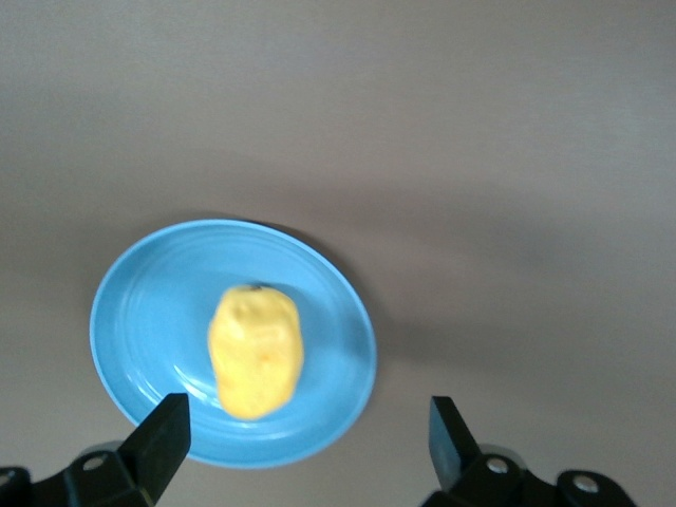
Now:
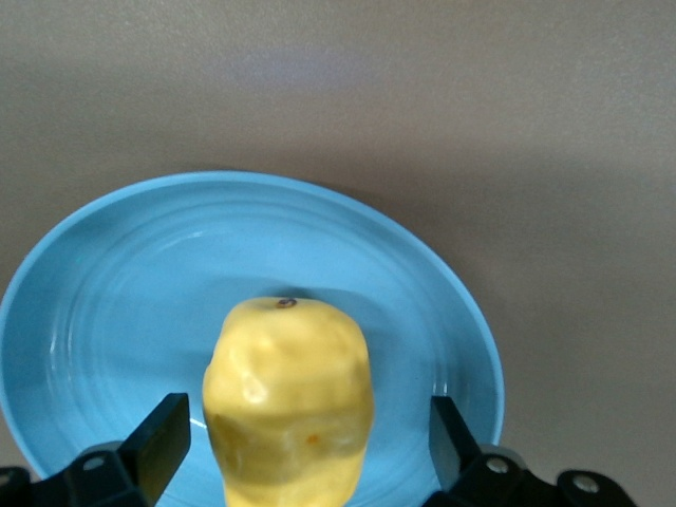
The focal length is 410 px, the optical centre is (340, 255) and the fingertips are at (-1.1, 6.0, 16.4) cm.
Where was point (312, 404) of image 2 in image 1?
[266, 339]
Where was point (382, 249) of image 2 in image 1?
[310, 263]
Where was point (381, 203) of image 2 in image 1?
[306, 236]
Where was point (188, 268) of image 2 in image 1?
[201, 269]
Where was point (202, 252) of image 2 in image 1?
[209, 261]
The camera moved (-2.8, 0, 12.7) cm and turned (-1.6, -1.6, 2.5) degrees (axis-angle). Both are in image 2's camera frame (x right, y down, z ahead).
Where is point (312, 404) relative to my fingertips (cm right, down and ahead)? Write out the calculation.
Match in image 1: (266, 339)
Lens distortion: small
With the camera's turn undone = (266, 339) rotated by (1.6, 1.6, -2.5) degrees = (282, 330)
Parallax in y = 330 − 404 = -74 px
Pixels from centre = 330 − 255 = 75 px
Depth = (focal length × move down − pixels from centre × move ahead) / parallax = (410 × 0 − 75 × 12.7) / (-74) = (0 − 952.5) / (-74) = -952.5 / (-74) = 12.9 cm
Right of the camera = (x − centre x) × depth / focal length = (312 − 340) × 12.9 / 410 = -0.9 cm
Down from the camera = (y − centre y) × depth / focal length = (404 − 255) × 12.9 / 410 = 4.7 cm
Offset = (right, down, depth) − fingertips = (-0.9, 4.7, 12.9) − (-1.1, 6.0, 16.4) = (0.2, -1.3, -3.5) cm
Would the fingertips close on that exact spot? maybe
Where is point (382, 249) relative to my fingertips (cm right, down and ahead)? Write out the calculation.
Match in image 1: (310, 263)
Lens distortion: small
With the camera's turn undone = (310, 263) rotated by (1.6, 1.6, -2.5) degrees = (322, 253)
Parallax in x = 322 − 382 = -60 px
Pixels from centre = 322 − 340 = -18 px
Depth = (focal length × move right − pixels from centre × move ahead) / parallax = (410 × (-2.8) − (-18) × 12.7) / (-60) = (-1148 − (-228.6)) / (-60) = -919.4 / (-60) = 15.3 cm
Right of the camera = (x − centre x) × depth / focal length = (382 − 340) × 15.3 / 410 = 1.6 cm
Down from the camera = (y − centre y) × depth / focal length = (249 − 255) × 15.3 / 410 = -0.2 cm
Offset = (right, down, depth) − fingertips = (1.6, -0.2, 15.3) − (-1.1, 6.0, 16.4) = (2.7, -6.2, -1.1) cm
Would the fingertips close on that exact spot? no
